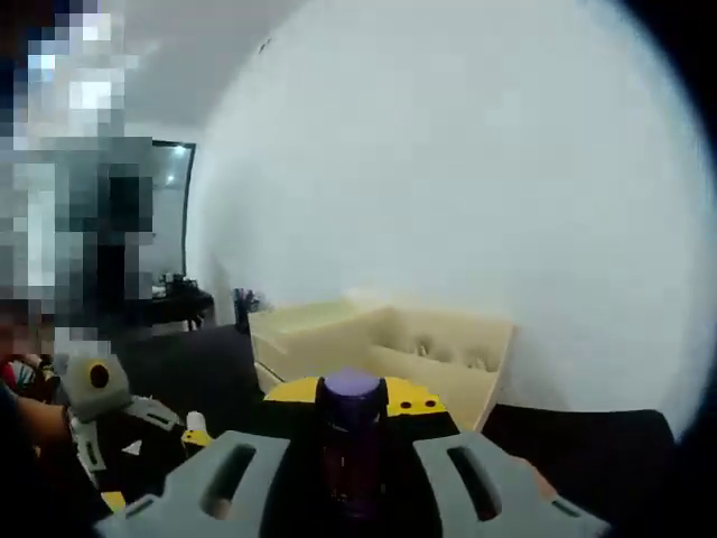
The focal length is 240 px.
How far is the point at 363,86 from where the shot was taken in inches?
17.55

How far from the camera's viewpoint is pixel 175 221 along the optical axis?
192.1 centimetres

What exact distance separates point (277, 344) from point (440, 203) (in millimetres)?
324

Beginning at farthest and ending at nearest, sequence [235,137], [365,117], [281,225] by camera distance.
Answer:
[235,137] → [281,225] → [365,117]

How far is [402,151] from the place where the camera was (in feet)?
1.304

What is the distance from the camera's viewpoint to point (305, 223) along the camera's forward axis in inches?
23.41

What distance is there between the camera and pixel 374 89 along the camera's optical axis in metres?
0.426

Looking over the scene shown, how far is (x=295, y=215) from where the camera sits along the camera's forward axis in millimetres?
625

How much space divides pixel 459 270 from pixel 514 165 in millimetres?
188

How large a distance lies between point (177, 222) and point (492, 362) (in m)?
2.716

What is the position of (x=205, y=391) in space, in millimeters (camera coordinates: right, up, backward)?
(-270, -222, -320)

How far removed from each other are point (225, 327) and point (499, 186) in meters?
0.838

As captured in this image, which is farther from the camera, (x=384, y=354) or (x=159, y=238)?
(x=159, y=238)

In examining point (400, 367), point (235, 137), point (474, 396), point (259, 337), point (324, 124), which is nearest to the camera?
point (474, 396)

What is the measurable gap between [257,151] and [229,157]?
0.408 m

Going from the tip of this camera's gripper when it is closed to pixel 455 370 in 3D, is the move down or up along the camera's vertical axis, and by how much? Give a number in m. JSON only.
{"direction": "down", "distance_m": 0.073}

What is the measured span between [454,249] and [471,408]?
0.769 feet

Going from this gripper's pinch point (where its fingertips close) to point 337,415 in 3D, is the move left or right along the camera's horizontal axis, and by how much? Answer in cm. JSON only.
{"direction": "left", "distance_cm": 1.9}

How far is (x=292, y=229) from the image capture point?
63.3 cm

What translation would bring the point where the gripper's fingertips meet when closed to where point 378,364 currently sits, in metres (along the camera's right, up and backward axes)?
(0.021, -0.085, -0.195)

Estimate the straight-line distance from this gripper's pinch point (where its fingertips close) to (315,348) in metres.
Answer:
0.183

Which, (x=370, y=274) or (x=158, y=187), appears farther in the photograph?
(x=158, y=187)

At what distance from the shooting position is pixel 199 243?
148.2cm

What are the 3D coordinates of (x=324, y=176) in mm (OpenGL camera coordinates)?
(-76, 221, -540)

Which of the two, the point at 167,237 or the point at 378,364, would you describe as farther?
the point at 167,237

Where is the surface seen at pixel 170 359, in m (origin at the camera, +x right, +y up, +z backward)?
(-0.444, -0.219, -0.410)

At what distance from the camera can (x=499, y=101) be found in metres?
0.263
